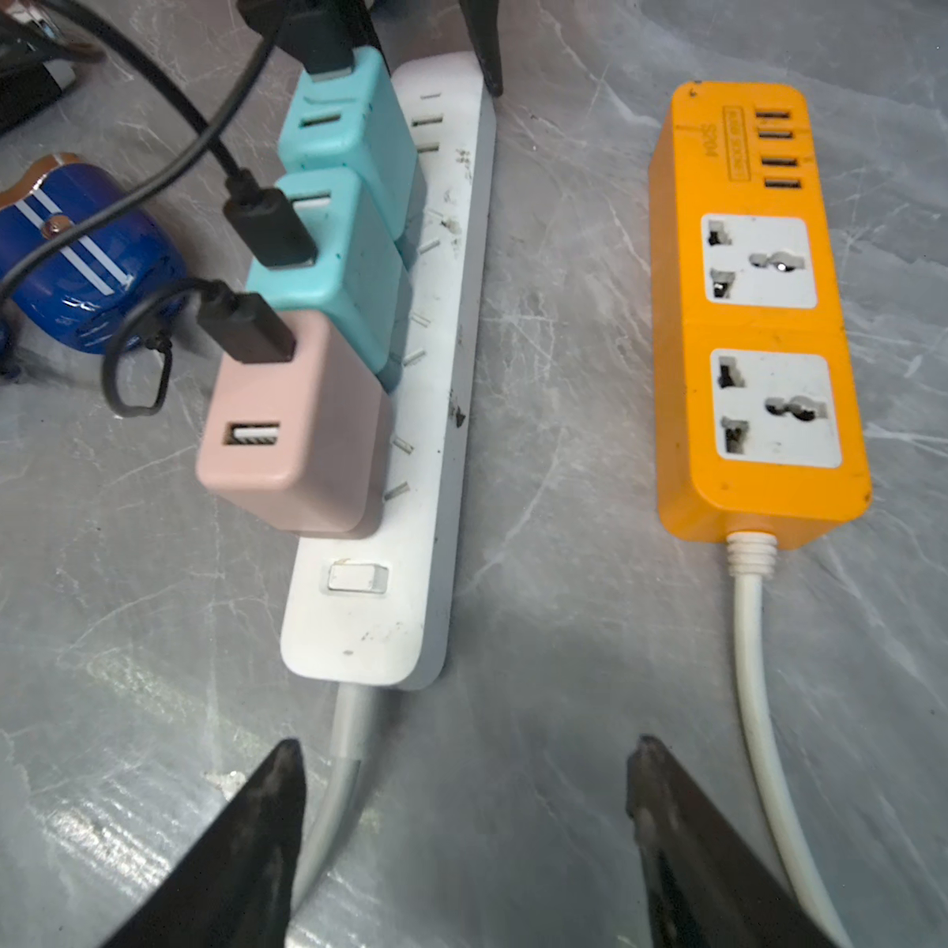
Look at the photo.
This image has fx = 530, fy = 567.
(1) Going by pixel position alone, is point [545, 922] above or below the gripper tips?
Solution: below
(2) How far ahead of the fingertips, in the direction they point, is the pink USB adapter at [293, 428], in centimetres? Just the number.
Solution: 4.0
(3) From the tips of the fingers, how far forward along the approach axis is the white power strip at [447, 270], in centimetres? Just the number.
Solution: 12.5
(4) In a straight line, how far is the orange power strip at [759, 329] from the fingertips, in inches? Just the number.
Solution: 5.6
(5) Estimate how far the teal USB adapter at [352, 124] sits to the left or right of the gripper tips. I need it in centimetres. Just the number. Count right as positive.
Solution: -3.3
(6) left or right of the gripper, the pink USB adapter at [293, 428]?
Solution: left
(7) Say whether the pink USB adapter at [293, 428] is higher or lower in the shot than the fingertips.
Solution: higher
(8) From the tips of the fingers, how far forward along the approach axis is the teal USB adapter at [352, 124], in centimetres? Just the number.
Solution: 10.5
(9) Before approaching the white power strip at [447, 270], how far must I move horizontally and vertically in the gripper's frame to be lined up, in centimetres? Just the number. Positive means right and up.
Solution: (-0.9, 6.2)
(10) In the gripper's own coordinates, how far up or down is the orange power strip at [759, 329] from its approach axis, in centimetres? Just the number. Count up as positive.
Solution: 4.9
